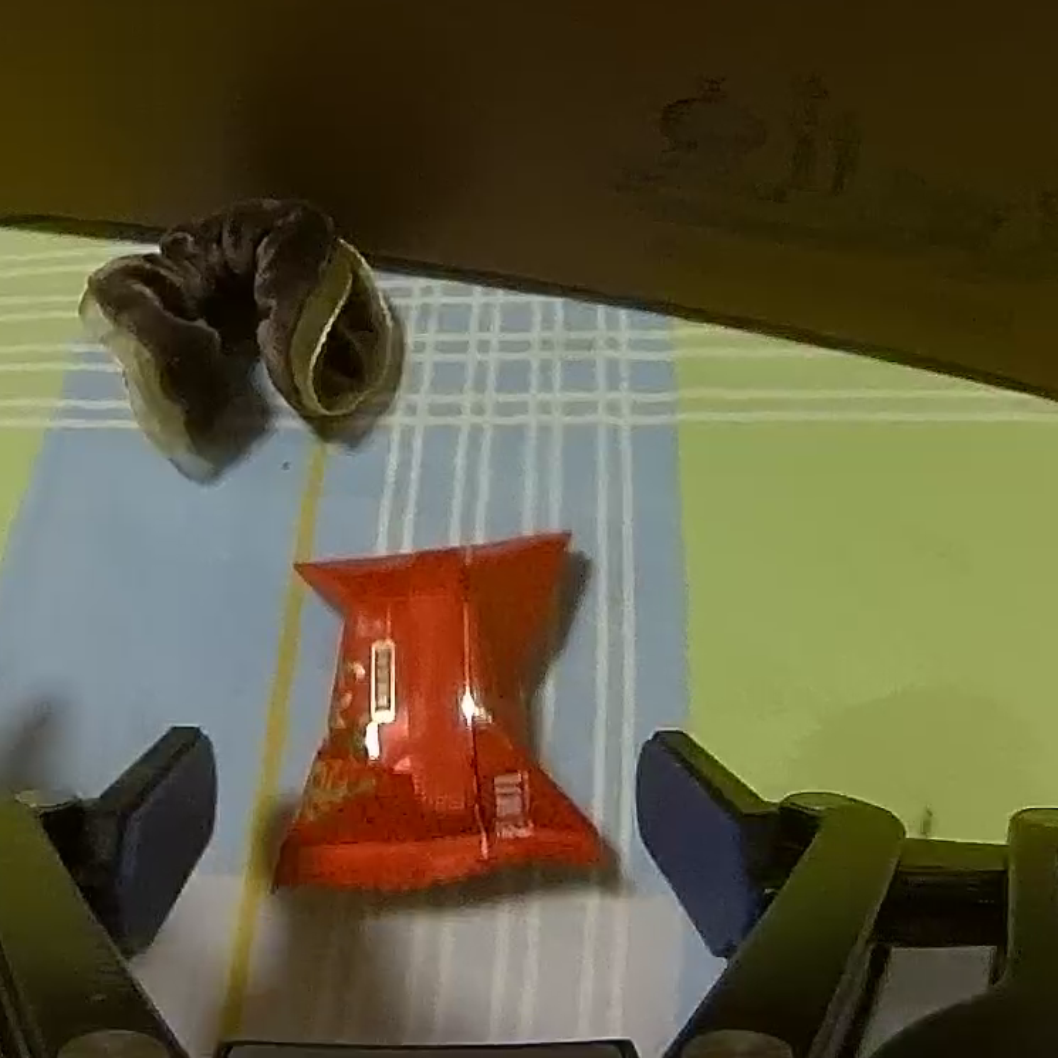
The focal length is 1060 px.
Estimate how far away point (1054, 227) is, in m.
0.170
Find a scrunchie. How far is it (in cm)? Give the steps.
Location: (246, 328)
Edges: (130, 400), (374, 278)
Span in pixels = √((374 - 130)² + (400 - 278)²) = 273 px
Physical span ≈ 5.8 cm
Depth = focal length · physical span / span in pixels = 1060 · 5.8 / 273 = 22.5 cm
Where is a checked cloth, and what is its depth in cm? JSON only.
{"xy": [925, 567], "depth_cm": 19.3}
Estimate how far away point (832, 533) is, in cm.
20.1
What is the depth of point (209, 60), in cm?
20.8
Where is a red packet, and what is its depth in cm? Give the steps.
Location: (435, 723)
Edges: (404, 553), (442, 889)
Span in pixels = √((442 - 404)² + (889 - 553)²) = 338 px
Physical span ≈ 5.7 cm
Depth = focal length · physical span / span in pixels = 1060 · 5.7 / 338 = 17.9 cm
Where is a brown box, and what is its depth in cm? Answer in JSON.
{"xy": [570, 84], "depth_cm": 18.5}
